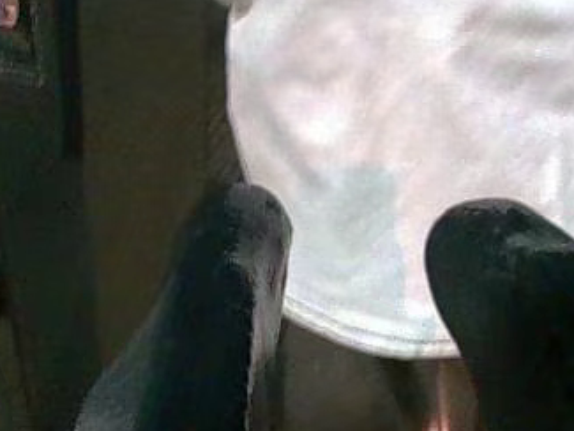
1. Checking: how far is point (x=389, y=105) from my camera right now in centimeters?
32.8 cm
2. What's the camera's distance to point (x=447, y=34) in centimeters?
30.6 cm
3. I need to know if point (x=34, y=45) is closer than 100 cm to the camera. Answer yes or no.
yes
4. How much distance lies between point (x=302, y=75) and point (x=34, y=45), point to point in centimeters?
22.8 cm
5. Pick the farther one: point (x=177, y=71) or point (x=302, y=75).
point (x=177, y=71)
